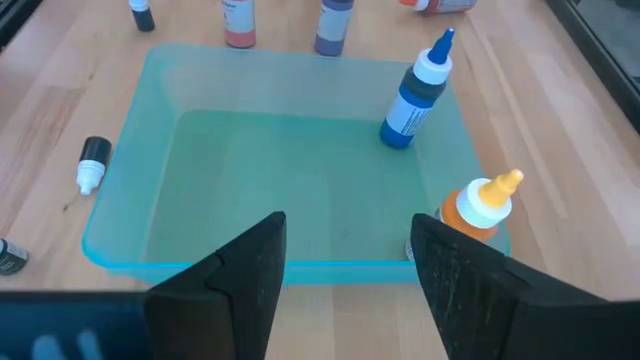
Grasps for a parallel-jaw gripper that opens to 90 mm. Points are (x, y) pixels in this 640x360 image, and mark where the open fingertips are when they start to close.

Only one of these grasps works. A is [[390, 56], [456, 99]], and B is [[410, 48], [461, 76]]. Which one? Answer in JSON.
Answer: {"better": "B", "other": "misses"}

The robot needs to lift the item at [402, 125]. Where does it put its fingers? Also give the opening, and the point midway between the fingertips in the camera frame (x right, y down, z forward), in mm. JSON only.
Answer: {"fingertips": [[406, 51], [461, 72]], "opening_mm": 47, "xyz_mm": [92, -94, 260]}

